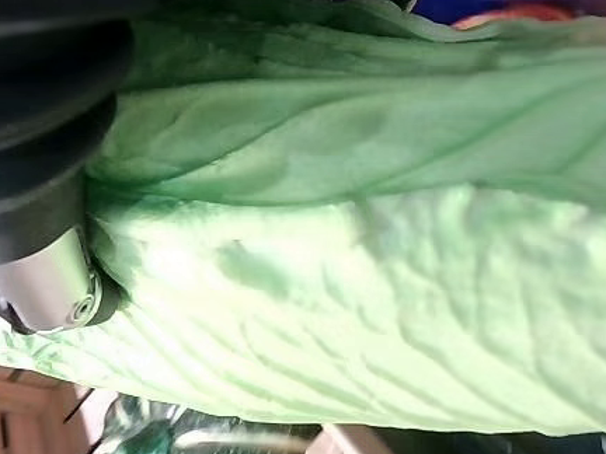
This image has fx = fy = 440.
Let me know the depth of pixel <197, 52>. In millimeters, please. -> Close to 94 mm.
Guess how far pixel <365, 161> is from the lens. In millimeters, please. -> Its depth is about 83 mm.
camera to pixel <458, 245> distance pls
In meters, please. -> I'd estimate 0.083 m.
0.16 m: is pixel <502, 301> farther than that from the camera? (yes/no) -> No.
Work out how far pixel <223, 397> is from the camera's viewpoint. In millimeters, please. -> Roughly 106 mm from the viewpoint.
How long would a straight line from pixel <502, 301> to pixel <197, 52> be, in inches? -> About 3.0 in.
